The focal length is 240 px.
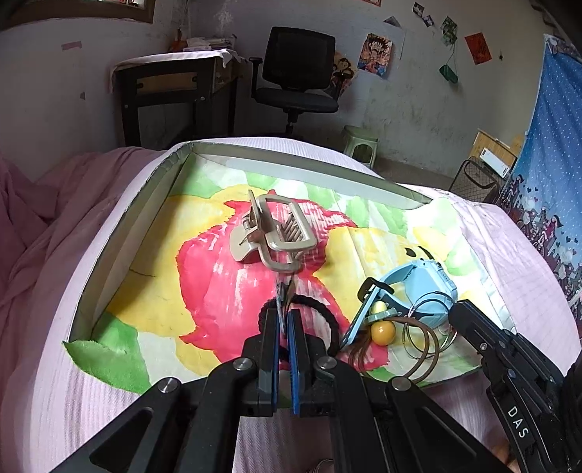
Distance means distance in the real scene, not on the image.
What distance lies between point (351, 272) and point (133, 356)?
16.9 cm

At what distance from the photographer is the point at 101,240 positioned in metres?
0.114

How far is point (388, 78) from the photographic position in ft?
5.318

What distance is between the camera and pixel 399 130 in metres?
1.961

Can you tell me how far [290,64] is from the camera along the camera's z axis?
1331 mm

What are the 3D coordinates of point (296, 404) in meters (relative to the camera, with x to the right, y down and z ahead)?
(0.002, 0.052, 0.062)

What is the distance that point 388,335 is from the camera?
138 mm

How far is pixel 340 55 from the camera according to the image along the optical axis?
1.497m

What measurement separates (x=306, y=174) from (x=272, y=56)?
1.523 m

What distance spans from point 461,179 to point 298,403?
5.558 ft

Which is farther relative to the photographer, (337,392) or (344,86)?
(344,86)

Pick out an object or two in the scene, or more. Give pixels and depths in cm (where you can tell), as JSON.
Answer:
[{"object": "black hair tie", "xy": [324, 312]}, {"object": "shallow tray", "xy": [137, 233], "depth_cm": 15.3}, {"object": "pink bedspread", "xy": [24, 335]}, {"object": "yellow bead", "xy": [384, 333], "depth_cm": 13.8}, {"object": "blue watch", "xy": [423, 288], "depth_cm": 16.8}]

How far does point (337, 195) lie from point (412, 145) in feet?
7.503

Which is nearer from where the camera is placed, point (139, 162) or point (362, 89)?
point (139, 162)

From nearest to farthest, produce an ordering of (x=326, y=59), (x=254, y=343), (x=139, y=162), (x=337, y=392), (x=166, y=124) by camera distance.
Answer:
1. (x=337, y=392)
2. (x=254, y=343)
3. (x=139, y=162)
4. (x=166, y=124)
5. (x=326, y=59)

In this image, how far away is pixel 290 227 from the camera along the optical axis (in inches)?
7.45

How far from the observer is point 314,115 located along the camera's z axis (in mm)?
1834

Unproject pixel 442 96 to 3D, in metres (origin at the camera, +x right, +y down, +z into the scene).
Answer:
(1.451, -1.377, 1.682)
